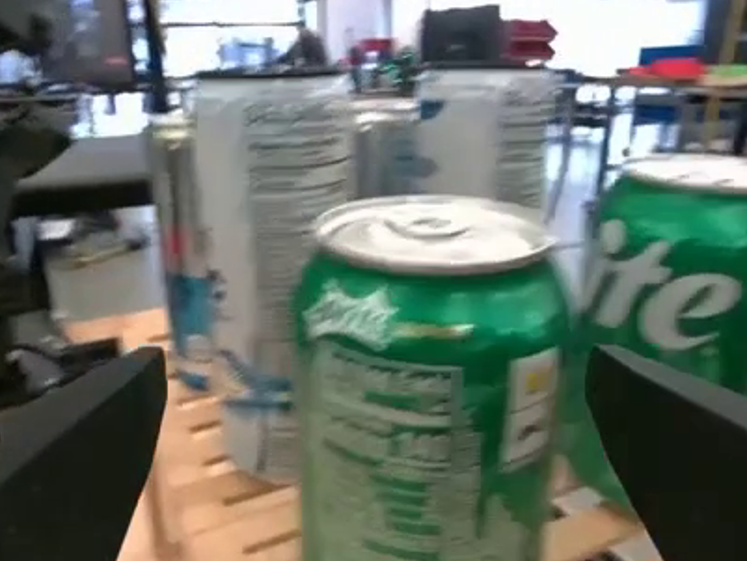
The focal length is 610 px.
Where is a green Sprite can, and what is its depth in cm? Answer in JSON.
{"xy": [433, 323], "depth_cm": 11.7}
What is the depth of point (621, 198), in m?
0.196
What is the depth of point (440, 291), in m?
0.119
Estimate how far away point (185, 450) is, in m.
0.268
